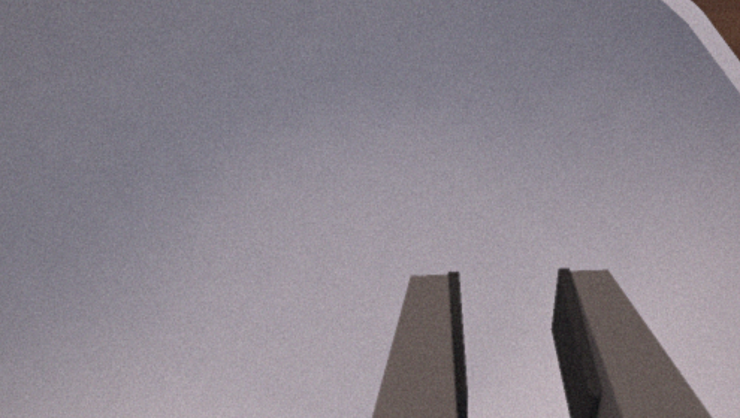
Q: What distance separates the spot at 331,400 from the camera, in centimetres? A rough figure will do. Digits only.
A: 18
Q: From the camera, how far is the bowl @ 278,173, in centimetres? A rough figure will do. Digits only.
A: 16
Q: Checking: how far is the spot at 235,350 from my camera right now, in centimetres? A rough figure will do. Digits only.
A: 18
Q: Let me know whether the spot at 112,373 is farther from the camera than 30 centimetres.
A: no
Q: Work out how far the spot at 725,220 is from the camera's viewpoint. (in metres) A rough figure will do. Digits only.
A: 0.13
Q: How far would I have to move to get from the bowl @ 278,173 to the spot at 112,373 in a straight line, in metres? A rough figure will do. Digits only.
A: 0.07
